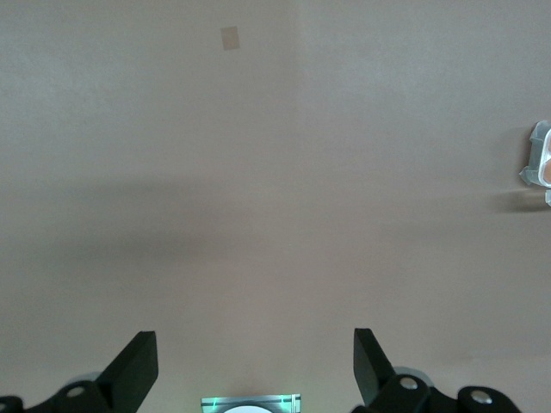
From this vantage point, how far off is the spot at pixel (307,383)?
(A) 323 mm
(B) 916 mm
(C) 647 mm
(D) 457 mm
C
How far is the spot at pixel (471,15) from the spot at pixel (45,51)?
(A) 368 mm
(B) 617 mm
B
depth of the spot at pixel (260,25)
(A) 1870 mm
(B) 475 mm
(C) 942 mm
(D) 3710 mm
B
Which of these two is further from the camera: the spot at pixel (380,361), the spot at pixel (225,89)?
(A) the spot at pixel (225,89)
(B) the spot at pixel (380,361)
A
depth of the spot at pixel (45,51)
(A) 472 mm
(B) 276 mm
A
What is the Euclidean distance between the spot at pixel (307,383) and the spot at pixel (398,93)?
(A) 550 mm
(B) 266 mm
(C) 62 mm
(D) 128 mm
A
